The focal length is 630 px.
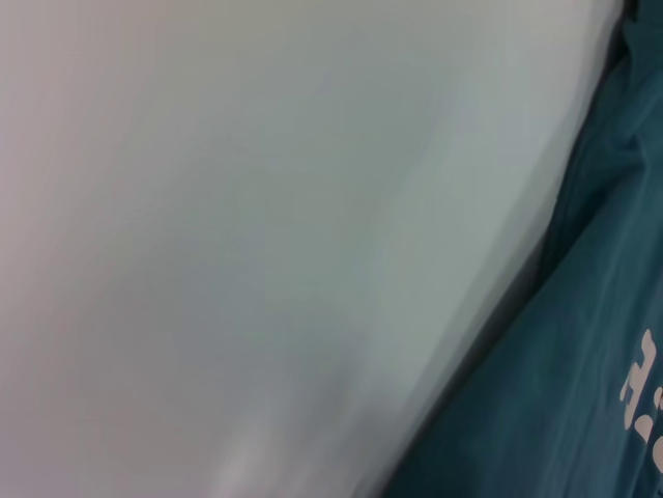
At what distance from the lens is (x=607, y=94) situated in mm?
252

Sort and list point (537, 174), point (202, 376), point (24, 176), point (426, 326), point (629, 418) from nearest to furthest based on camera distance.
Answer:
point (24, 176), point (202, 376), point (426, 326), point (537, 174), point (629, 418)

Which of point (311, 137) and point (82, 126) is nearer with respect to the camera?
point (82, 126)

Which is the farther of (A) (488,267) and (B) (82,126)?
(A) (488,267)

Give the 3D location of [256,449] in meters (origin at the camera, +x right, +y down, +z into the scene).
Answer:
(-0.016, 0.045, 0.145)

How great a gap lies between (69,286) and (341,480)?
10.0 centimetres

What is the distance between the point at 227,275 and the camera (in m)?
0.13

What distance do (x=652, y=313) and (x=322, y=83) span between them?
0.989 feet

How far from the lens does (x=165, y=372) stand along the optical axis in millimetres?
122

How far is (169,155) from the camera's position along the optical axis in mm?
114

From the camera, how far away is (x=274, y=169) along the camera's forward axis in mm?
134

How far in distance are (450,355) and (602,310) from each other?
114mm

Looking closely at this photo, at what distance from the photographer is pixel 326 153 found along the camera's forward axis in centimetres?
14.5

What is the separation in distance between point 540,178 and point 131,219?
168 mm

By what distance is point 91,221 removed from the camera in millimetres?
106

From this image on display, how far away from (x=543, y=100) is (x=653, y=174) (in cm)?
8.9

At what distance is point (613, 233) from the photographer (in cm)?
23.4

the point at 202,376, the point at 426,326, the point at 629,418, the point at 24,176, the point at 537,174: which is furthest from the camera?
the point at 629,418

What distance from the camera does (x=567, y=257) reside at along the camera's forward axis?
23.4cm

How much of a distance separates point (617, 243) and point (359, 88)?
0.14 m

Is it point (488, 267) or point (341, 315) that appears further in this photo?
point (488, 267)

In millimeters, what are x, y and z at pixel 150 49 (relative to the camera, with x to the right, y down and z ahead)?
(-29, -35, 108)

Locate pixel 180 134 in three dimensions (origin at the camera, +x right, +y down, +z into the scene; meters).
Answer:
(-0.026, -0.022, 0.115)
